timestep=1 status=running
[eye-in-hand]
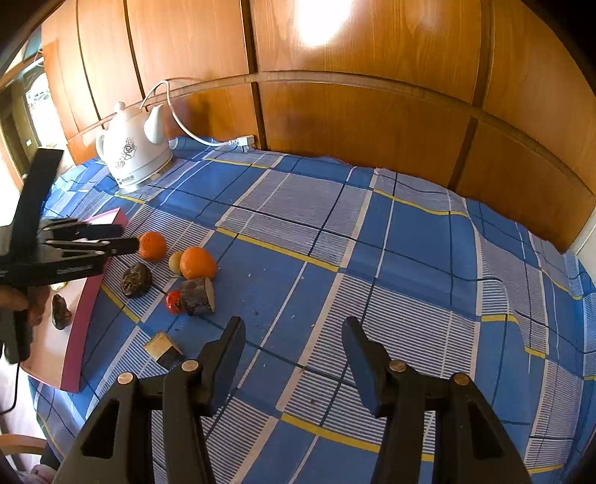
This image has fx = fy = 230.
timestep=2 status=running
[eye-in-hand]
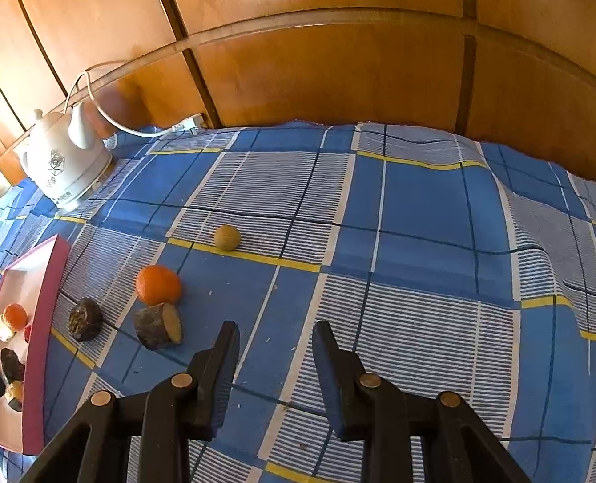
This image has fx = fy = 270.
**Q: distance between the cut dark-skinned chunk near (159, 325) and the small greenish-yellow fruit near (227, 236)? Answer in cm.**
9.9

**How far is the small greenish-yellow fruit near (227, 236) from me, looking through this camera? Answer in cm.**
23.9

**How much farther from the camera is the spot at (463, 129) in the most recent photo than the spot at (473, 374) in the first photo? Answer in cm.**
15.7

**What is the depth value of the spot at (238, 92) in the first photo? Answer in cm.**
35.5

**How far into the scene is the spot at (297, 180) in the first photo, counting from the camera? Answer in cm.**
34.6

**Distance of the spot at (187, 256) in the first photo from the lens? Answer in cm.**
22.0

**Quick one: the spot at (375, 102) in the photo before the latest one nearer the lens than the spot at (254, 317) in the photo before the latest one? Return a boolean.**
False

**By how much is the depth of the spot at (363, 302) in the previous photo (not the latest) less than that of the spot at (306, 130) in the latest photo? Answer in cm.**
12.6

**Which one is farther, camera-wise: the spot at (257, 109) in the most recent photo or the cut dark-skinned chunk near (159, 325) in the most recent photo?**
spot at (257, 109) in the most recent photo

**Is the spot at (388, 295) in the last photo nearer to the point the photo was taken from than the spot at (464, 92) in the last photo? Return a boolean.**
True

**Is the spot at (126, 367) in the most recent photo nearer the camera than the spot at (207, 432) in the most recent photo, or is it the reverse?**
spot at (207, 432) in the most recent photo

